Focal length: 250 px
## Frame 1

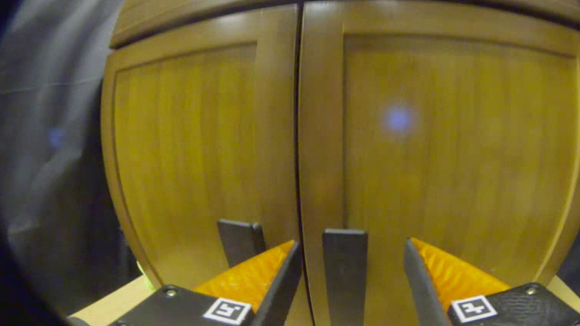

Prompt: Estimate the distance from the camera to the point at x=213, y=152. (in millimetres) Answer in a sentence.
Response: The point at x=213, y=152 is at a depth of 191 mm.

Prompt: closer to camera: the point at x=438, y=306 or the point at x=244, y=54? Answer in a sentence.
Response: Comparing how far the point at x=438, y=306 and the point at x=244, y=54 are from the camera, the nearer is the point at x=438, y=306.

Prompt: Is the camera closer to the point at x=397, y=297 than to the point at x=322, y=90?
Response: No

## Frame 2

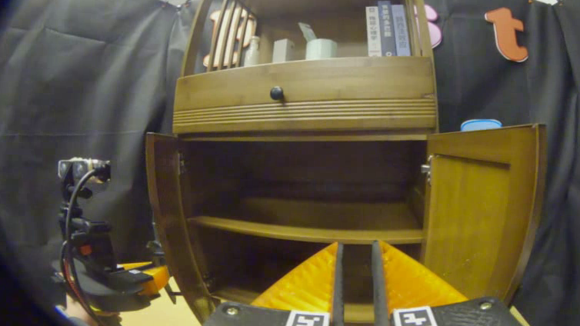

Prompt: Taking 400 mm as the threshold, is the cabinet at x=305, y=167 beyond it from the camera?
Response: Yes

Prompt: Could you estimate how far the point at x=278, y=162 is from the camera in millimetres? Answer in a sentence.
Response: Seen from the camera, the point at x=278, y=162 lies at a depth of 864 mm.

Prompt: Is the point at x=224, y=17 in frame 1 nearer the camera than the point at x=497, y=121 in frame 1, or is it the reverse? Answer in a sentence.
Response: Measured from the camera, the closer of the point at x=224, y=17 in frame 1 and the point at x=497, y=121 in frame 1 is the point at x=497, y=121 in frame 1.

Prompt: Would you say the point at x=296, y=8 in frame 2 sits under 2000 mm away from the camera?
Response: Yes

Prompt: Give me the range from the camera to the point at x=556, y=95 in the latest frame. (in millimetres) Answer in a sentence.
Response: The camera sees the point at x=556, y=95 in the latest frame at a depth of 474 mm.

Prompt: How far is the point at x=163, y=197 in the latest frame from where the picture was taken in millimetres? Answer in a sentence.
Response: Looking through the camera, the point at x=163, y=197 in the latest frame is about 479 mm away.

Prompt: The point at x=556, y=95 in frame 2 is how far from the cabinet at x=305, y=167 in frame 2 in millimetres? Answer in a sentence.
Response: As the crow flies, the cabinet at x=305, y=167 in frame 2 to the point at x=556, y=95 in frame 2 is 1012 mm.

